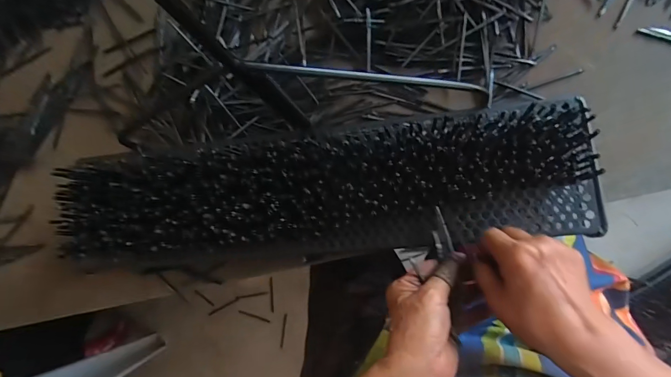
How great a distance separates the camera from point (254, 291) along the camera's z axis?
1.06 m

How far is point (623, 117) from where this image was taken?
0.43 meters

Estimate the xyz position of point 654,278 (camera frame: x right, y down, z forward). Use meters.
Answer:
(0.754, 0.212, 0.795)

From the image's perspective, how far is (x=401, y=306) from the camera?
309 millimetres

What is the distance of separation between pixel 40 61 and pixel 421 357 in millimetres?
717

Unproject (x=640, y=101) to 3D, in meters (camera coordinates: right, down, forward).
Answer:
(0.384, -0.109, 0.426)

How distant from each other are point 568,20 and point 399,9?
0.722 feet

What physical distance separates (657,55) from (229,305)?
109.9 centimetres

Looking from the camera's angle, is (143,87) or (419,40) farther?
(143,87)

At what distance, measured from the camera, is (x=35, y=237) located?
0.57 metres

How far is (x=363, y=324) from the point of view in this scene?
0.43m

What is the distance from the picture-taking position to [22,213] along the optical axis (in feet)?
1.90

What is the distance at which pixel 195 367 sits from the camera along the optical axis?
1119 millimetres

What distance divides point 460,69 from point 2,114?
700 millimetres

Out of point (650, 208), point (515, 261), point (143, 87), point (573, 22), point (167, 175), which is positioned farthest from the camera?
point (650, 208)

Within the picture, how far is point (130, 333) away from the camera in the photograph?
114.7 centimetres

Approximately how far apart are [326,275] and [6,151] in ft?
1.78

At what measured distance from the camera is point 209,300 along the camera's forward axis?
3.521ft

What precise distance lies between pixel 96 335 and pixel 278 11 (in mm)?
1073

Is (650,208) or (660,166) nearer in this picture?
(660,166)

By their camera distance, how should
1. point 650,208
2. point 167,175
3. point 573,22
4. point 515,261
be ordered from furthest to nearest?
point 650,208
point 573,22
point 167,175
point 515,261

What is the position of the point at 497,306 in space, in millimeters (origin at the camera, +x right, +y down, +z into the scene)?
(134, 98, 285)

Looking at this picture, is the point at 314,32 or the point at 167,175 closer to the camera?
the point at 167,175
